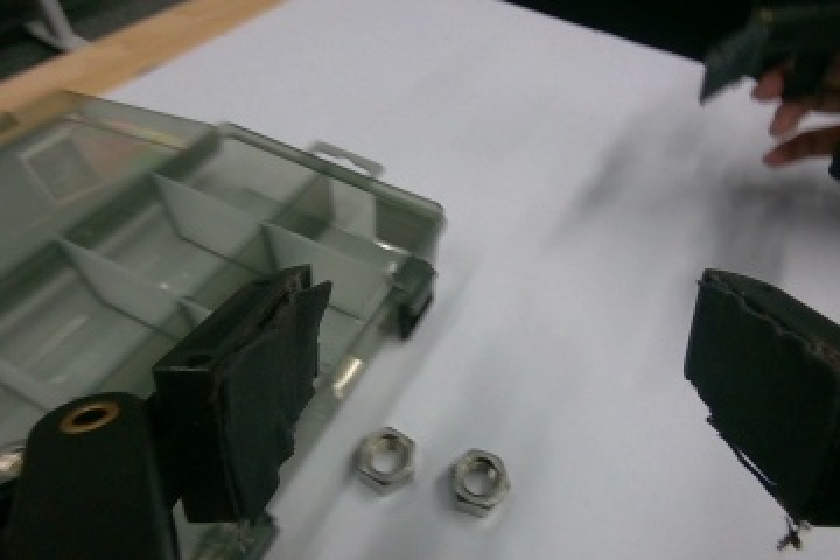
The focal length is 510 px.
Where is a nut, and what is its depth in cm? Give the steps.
Position in the image: (386, 458)
Edge pixels: (385, 428), (385, 493)
Size in pixels = 493 - 428 = 65 px
True size ≈ 2.4 cm
Depth = focal length × true size / size in pixels = 510 × 2.4 / 65 = 18.8 cm
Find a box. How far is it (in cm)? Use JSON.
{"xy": [421, 220], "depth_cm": 24.0}
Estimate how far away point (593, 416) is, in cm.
22.4
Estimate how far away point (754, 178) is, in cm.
35.1
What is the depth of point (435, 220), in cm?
23.4
